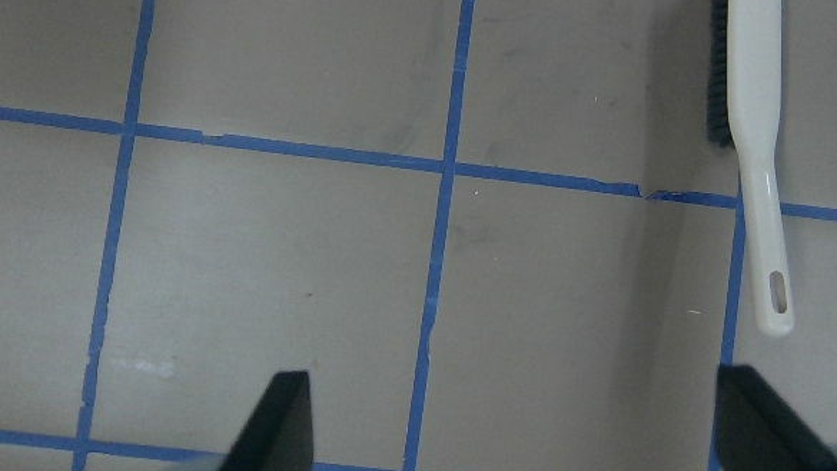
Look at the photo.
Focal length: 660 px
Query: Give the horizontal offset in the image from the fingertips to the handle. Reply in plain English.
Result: 202 millimetres to the right, approximately.
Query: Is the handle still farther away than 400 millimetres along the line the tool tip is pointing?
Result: no
